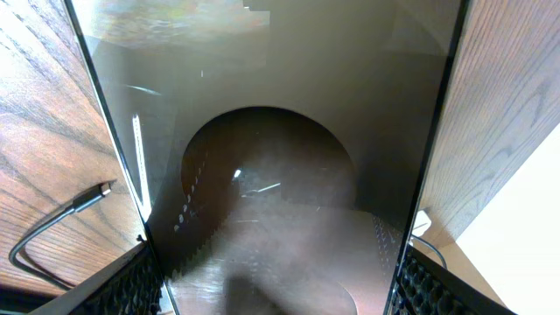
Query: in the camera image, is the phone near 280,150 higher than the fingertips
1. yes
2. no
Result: 1
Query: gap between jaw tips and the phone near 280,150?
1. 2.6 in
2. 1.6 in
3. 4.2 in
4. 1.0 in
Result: 2
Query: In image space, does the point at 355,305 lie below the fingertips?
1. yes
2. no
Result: 1
